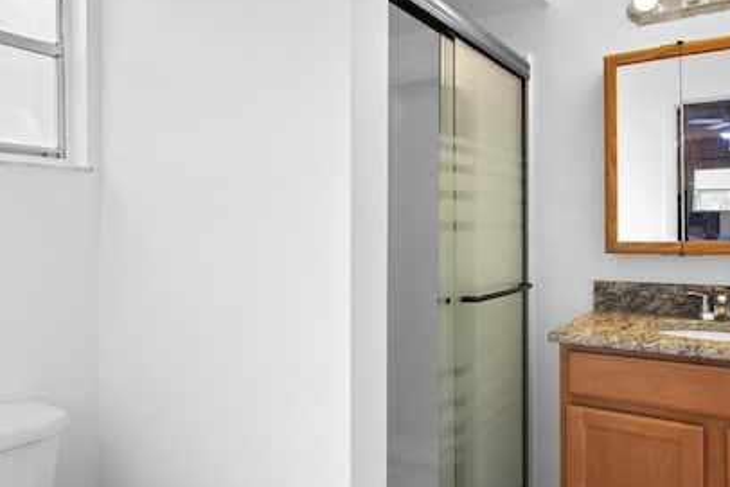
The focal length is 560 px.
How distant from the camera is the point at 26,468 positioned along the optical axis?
138 cm

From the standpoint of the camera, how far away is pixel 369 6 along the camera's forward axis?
45.3 inches

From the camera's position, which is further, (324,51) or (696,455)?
(696,455)

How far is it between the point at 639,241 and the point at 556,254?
35cm

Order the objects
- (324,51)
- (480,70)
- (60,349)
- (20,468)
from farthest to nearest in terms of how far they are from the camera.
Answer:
(480,70) > (60,349) > (20,468) > (324,51)

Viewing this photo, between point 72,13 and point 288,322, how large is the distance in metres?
1.14

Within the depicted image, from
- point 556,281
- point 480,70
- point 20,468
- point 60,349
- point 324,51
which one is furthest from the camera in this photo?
point 556,281

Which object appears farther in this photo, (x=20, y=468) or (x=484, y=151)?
(x=484, y=151)

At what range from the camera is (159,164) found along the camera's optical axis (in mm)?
1516

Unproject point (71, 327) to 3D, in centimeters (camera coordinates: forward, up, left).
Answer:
(164, -23, 79)

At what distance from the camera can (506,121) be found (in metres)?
2.14

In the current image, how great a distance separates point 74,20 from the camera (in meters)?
1.68

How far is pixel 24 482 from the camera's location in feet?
4.52

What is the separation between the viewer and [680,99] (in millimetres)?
1933

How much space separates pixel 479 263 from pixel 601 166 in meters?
0.71

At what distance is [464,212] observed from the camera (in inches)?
71.8

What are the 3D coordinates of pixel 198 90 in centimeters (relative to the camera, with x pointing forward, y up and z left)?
(141, 37, 40)

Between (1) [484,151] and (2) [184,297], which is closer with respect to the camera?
(2) [184,297]

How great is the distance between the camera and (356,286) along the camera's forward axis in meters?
1.14

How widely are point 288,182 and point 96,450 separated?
3.41 ft

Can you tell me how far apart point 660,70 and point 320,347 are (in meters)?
1.67

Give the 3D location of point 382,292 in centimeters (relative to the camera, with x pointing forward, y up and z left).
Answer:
(122, -10, -4)

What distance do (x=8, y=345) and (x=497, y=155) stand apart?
1.59 m
